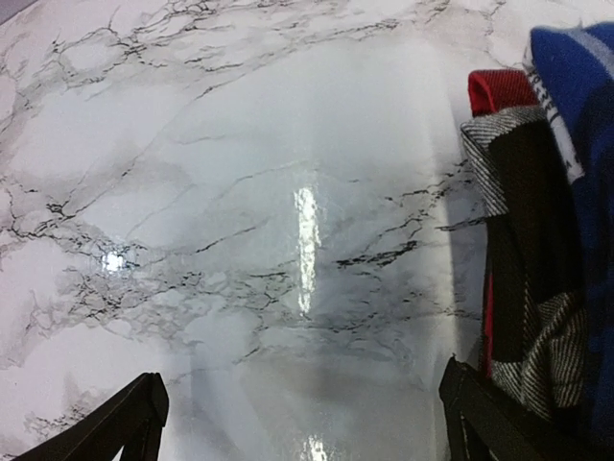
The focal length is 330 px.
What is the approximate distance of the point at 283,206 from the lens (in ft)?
0.411

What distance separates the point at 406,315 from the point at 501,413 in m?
0.055

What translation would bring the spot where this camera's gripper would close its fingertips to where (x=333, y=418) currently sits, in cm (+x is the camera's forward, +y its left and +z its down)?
(2.0, -1.2, 2.2)

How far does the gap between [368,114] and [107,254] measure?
128 mm

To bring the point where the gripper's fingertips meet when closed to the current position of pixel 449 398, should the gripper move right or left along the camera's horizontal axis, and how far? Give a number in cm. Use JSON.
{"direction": "right", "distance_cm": 5.1}

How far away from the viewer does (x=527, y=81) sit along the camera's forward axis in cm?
7.9

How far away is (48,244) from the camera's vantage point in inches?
5.39

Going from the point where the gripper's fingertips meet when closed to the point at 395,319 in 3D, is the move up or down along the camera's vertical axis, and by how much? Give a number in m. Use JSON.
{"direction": "up", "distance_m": 0.018}

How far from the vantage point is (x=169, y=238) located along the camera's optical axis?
0.129 metres

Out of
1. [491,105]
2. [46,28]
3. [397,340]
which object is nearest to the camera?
[491,105]

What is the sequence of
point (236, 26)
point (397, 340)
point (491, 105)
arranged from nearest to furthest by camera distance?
point (491, 105), point (397, 340), point (236, 26)

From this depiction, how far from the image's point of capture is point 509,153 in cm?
6.5

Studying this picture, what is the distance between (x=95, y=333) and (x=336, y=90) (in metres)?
0.153

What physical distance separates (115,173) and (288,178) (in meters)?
0.082

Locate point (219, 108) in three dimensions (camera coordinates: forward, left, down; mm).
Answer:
(133, 34, -52)

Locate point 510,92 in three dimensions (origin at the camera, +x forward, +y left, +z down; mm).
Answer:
(80, -64, -41)

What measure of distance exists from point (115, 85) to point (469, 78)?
162 mm

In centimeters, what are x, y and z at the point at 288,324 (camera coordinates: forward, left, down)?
(12.0, 0.4, 3.6)

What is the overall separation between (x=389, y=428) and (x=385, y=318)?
46 millimetres

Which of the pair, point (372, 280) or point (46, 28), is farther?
point (46, 28)

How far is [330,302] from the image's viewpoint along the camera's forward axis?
0.390 ft

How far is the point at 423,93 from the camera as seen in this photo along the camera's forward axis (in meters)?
0.124

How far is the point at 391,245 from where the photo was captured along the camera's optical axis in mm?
119

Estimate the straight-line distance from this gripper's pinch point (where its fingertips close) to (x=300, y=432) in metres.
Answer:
0.035

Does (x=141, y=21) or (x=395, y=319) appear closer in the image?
(x=395, y=319)

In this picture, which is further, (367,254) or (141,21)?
(141,21)

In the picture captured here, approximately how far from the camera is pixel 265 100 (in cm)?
13.1
